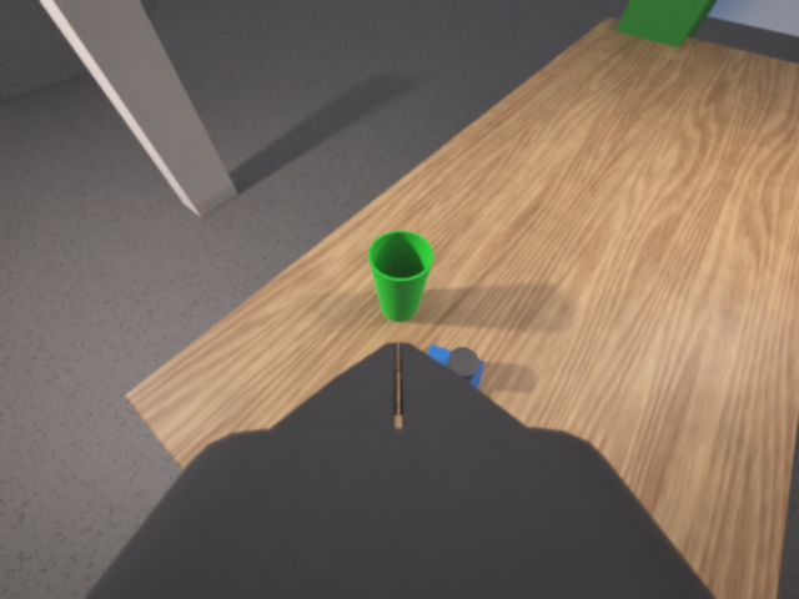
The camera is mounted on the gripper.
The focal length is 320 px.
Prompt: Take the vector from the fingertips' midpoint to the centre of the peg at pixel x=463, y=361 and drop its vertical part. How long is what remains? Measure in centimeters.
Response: 11 cm

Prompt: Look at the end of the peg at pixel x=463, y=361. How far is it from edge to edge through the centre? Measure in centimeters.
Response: 4 cm

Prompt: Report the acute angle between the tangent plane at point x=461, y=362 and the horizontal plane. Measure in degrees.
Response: 0 deg

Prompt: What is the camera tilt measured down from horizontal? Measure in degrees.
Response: 58 deg

